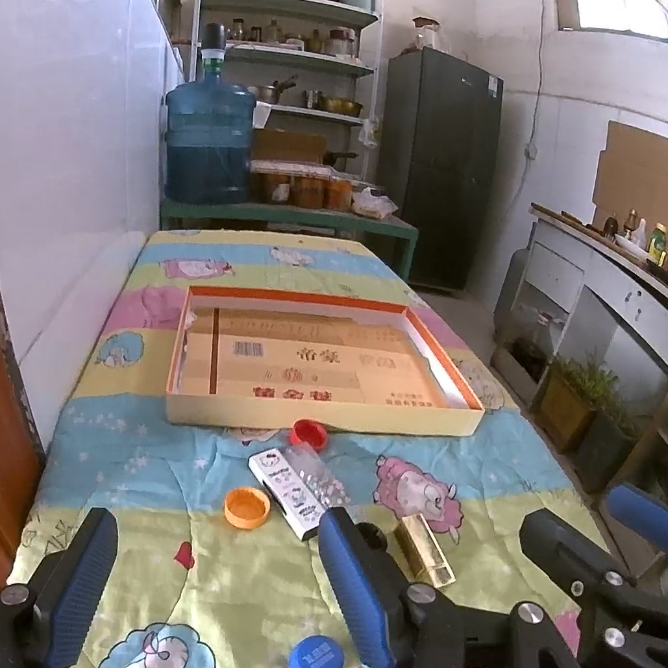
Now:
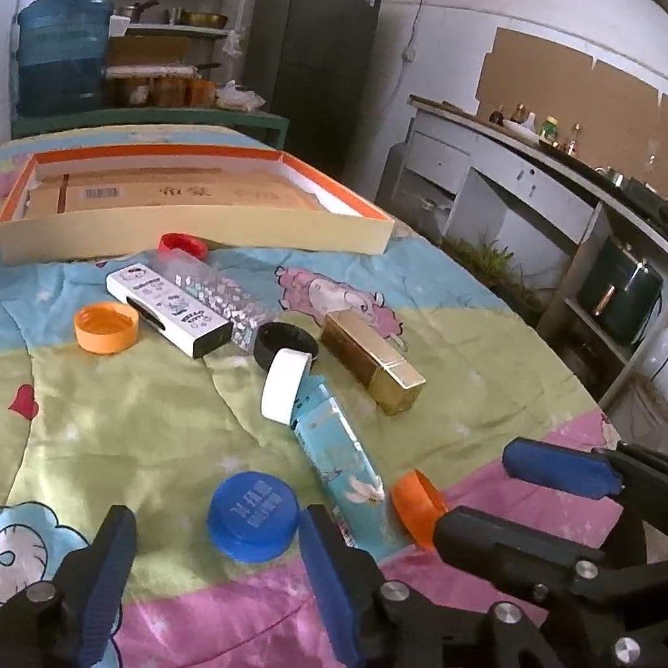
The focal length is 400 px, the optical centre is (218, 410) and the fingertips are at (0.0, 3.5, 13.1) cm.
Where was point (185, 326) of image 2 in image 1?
[301, 518]
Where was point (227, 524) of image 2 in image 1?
[298, 664]
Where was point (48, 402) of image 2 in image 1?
[200, 558]
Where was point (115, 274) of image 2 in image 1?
[256, 457]
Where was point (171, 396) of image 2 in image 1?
[282, 571]
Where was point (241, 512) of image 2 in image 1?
[308, 660]
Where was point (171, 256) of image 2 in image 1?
[299, 448]
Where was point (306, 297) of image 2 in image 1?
[394, 489]
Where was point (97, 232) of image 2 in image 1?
[245, 412]
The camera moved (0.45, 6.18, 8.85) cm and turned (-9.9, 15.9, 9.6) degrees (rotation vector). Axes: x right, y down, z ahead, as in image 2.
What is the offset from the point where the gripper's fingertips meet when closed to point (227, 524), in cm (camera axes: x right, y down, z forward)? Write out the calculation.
Match in image 1: (298, 664)
Lens distortion: too large to triangulate
Depth by eye ≈ 11.6 cm
Right of the camera = (x - centre x) · depth / focal length = (227 - 218) · 11.6 / 400 = 0.3 cm
Down from the camera = (y - centre y) · depth / focal length = (524 - 410) · 11.6 / 400 = 3.3 cm
Offset = (right, down, depth) - fingertips = (0.3, 3.3, 11.6) - (0.0, 3.5, 13.1) = (0.3, -0.2, -1.5) cm
Would the fingertips close on that exact spot? yes
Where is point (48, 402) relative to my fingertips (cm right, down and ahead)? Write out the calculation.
Match in image 1: (200, 558)
Lens distortion: too large to triangulate
Depth by eye ≈ 15.3 cm
Right of the camera ≈ -7.0 cm
Down from the camera ≈ -0.3 cm
Offset = (right, down, depth) - fingertips = (-7.0, -0.3, 15.3) - (0.0, 3.5, 13.1) = (-7.0, -3.8, 2.2) cm
Would the fingertips close on that exact spot? no
